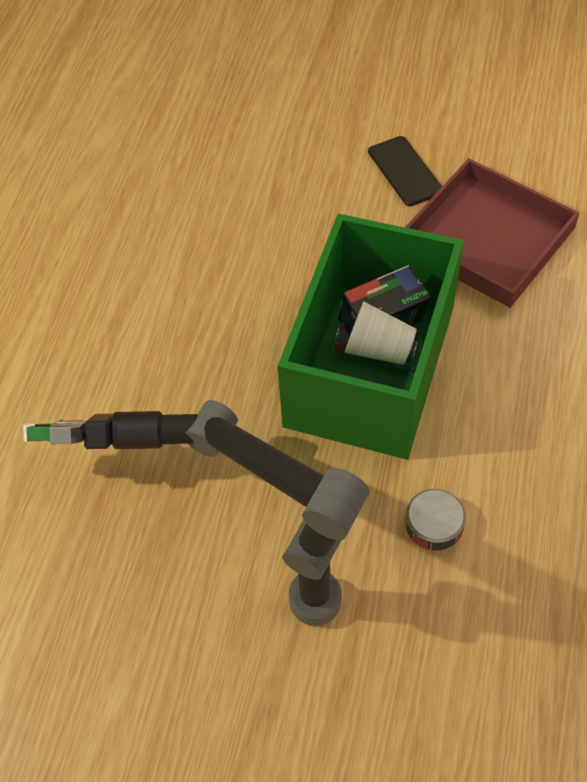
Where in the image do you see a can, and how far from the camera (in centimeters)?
[435, 519], 148.9 centimeters

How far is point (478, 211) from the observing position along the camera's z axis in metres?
1.845

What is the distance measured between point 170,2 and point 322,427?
43.45 inches

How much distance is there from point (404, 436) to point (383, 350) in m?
0.131

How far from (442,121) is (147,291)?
2.153ft

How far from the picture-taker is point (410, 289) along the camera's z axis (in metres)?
1.607

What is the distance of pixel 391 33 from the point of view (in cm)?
211.5

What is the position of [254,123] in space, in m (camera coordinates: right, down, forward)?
(-0.075, -0.508, 1.988)

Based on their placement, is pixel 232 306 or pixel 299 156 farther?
pixel 299 156

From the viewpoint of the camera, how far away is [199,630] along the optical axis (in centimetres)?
144.9

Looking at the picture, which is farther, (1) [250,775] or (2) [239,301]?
(2) [239,301]

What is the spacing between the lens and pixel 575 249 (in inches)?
70.63

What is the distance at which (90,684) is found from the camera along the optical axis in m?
1.413

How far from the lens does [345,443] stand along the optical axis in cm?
160.1

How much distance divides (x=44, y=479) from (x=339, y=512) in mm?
615

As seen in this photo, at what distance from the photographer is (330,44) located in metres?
2.103

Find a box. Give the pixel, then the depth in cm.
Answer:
(387, 298), 159.6 cm

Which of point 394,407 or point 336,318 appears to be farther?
point 336,318

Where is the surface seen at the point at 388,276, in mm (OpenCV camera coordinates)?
(147, -177, 1614)
